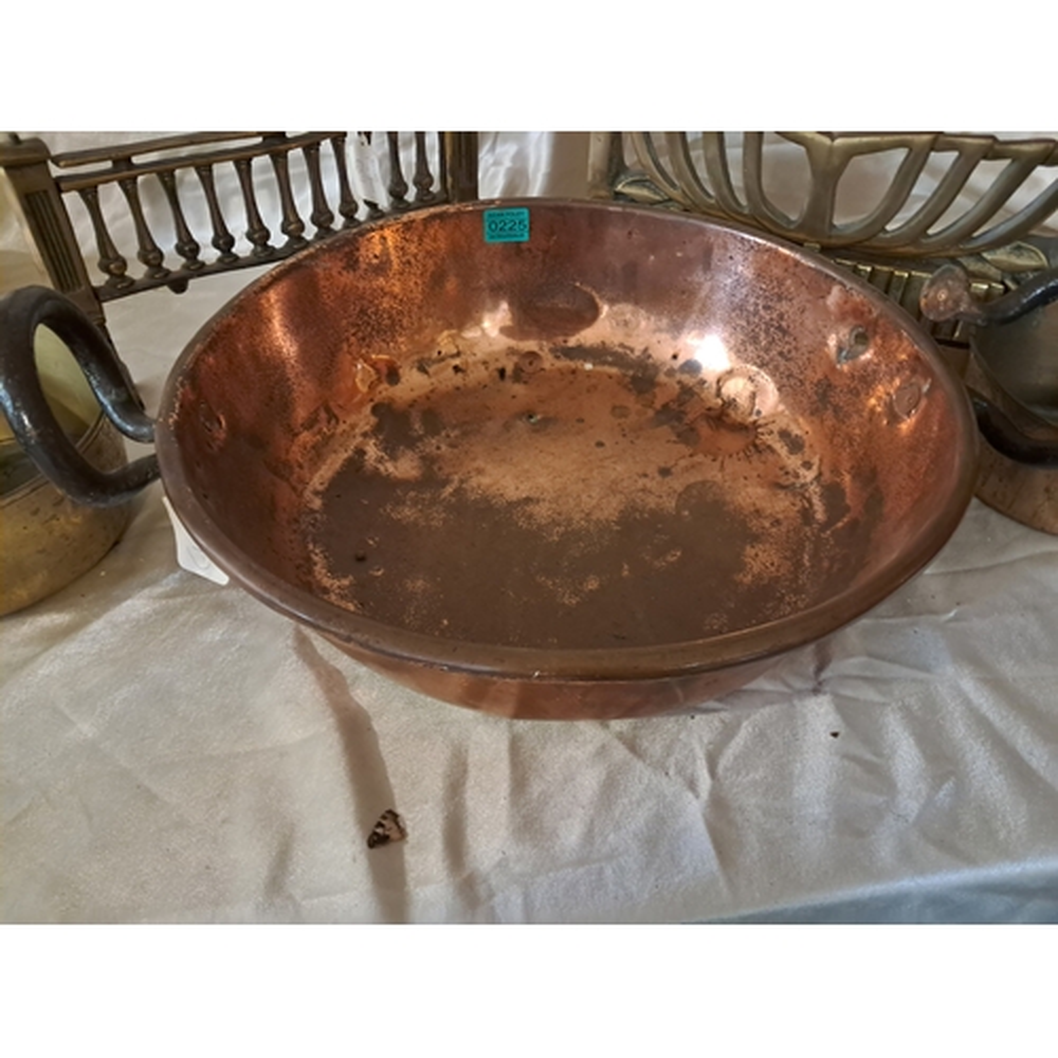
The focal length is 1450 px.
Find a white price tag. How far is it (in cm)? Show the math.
Pixel: (193, 551)
Edges: (161, 498), (214, 582)
Size in the image = √((214 − 161)² + (582 − 498)²) = 99 px
Real size ≈ 4.0 cm
Distance from the camera = focal length × real size ÷ size in the image = 1450 × 4.0 ÷ 99 = 58.6 cm
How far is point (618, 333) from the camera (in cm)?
61.5
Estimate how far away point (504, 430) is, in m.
0.583
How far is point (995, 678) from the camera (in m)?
0.543
